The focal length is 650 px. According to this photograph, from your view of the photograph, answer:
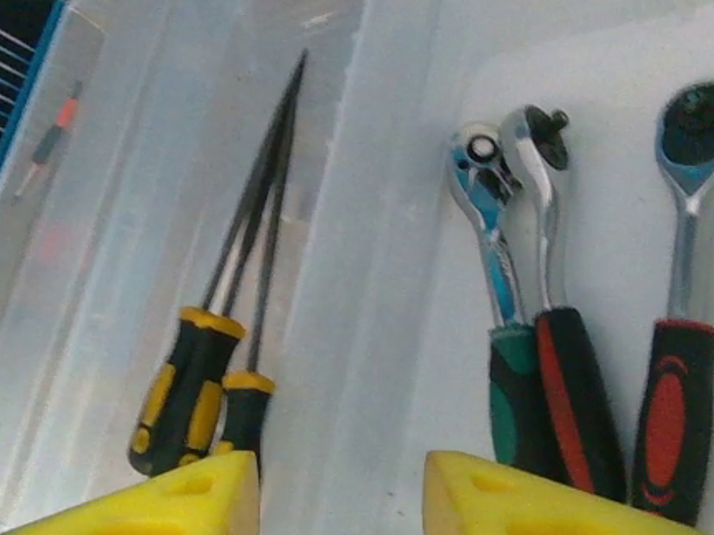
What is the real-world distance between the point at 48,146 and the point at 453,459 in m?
0.621

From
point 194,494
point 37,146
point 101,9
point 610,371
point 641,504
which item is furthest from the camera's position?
point 37,146

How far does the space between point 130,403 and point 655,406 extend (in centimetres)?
17.9

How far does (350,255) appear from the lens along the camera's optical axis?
23.2cm

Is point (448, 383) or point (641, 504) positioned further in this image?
point (448, 383)

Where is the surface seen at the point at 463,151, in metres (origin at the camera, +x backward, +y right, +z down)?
(-0.262, 0.043, -0.047)

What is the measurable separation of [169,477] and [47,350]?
0.185 m

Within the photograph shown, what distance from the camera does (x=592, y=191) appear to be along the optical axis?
24.3 centimetres

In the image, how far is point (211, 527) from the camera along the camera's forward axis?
0.068 meters

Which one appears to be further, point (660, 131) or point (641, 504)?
point (660, 131)

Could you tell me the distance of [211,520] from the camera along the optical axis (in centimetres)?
7.0

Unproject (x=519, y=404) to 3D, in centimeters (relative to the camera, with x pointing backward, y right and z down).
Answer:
(-21.7, 5.3, 4.5)

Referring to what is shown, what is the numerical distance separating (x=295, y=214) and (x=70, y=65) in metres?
0.536

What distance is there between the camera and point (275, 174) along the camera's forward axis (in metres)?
0.247

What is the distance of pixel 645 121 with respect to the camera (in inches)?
9.41

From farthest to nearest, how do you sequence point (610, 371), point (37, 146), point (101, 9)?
point (37, 146) > point (101, 9) > point (610, 371)

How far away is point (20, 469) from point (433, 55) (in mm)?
205

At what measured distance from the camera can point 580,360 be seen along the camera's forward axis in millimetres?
213

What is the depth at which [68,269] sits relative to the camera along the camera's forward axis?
0.250 metres

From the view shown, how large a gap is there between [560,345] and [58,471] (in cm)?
18.1

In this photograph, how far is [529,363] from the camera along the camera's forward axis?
0.221m

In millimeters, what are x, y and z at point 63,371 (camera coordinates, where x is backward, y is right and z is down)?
(-238, -109, 39)

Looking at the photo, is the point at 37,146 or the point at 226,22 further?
the point at 37,146
